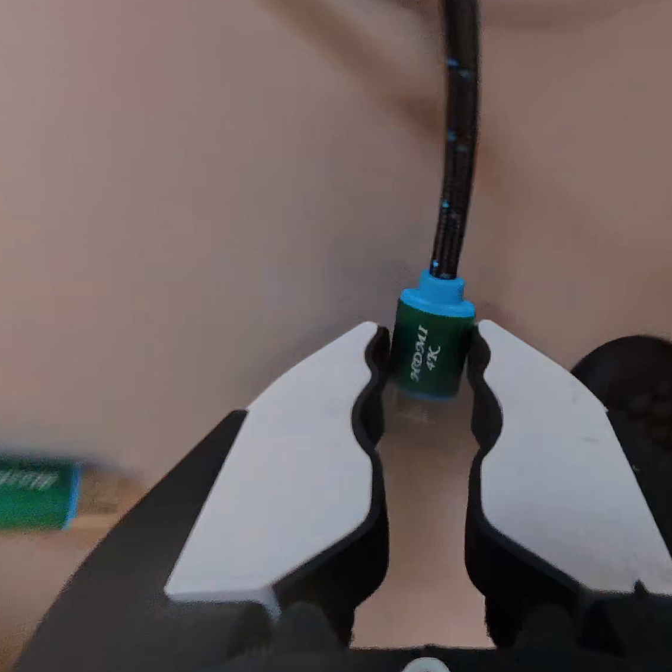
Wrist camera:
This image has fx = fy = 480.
Depth ordering question: pixel (389,236) in front of the green HDMI plug at (429,360) relative to the camera? Return JSON. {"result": false}
Depth ordering question: pixel (621,655) in front of the tan table at (106,131) relative to the camera? Return JSON. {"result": true}
Depth ordering question: pixel (7,370) in front of pixel (415,623) relative to the camera? Return JSON. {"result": true}
How far off is pixel (40,369) from whoever took this picture? (in metres) Return JSON. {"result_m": 0.132}
Please compute the straight-line distance between the green HDMI plug at (429,360) and the tan table at (106,131). (in metres) Return JSON. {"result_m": 0.087}
Straight-line distance, pixel (7,370) to pixel (40,369)? (in metres) Return JSON. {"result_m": 0.006}
distance camera pixel (24,413)
(in metres) Return JSON. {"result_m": 0.135}
I'd like the distance from the camera to pixel (404,76). (in metres) Return JSON. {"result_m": 0.125}
